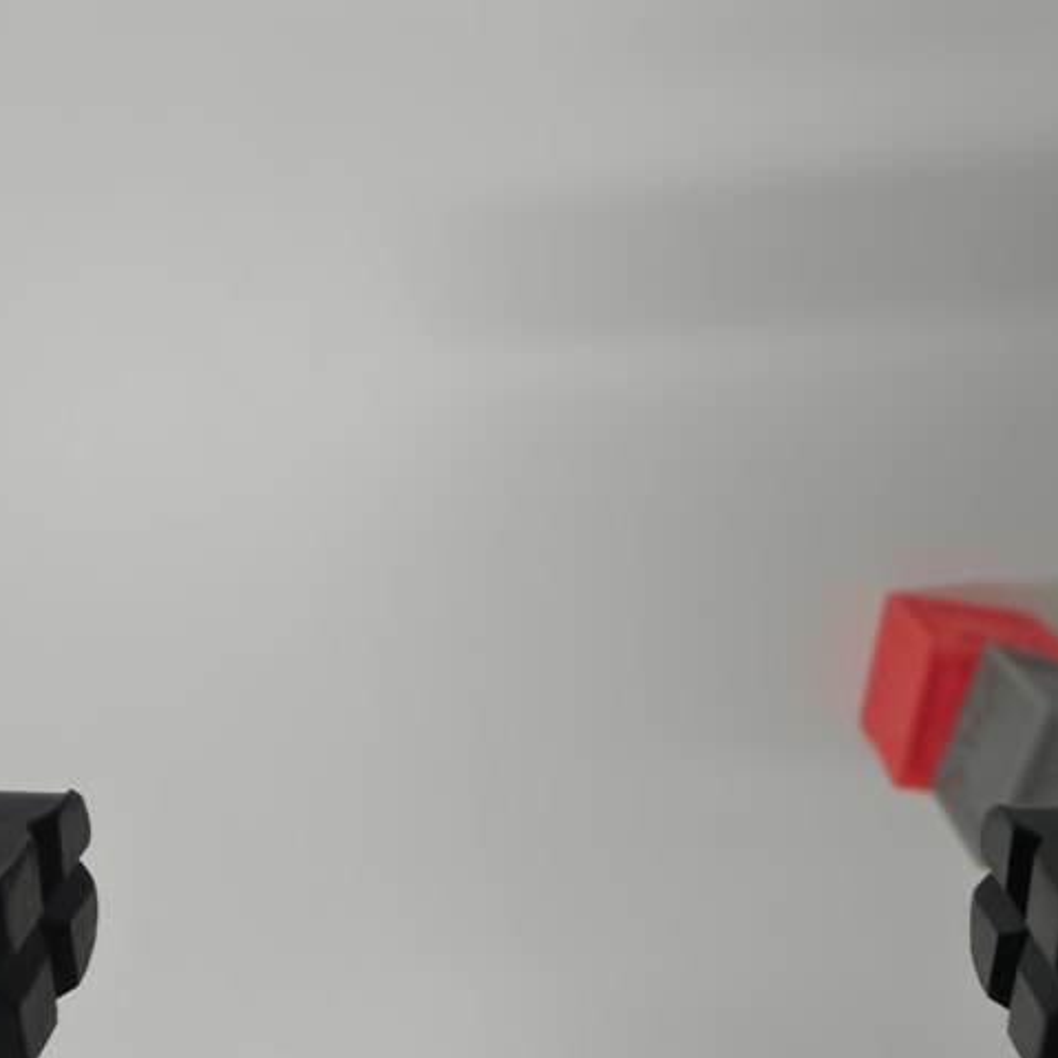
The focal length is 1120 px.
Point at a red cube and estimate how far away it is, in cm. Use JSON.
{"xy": [928, 639], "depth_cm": 37.2}
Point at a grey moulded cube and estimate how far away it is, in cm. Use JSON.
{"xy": [1052, 734], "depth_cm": 32.0}
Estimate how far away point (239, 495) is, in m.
0.419
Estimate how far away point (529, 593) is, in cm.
42.4
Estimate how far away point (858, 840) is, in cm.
44.3
